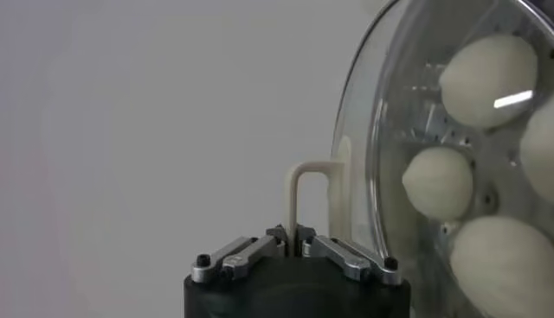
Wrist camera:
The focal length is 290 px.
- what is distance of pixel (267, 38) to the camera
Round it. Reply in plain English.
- Its depth is about 55 cm.
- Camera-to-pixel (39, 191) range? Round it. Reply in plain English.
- About 51 cm from the camera.
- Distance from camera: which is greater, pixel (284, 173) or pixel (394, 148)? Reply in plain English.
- It would be pixel (284, 173).
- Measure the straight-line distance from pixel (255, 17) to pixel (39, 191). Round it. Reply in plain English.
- It's about 52 cm.
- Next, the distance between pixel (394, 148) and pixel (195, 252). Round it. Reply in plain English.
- 38 cm
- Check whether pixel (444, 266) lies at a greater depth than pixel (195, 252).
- nope
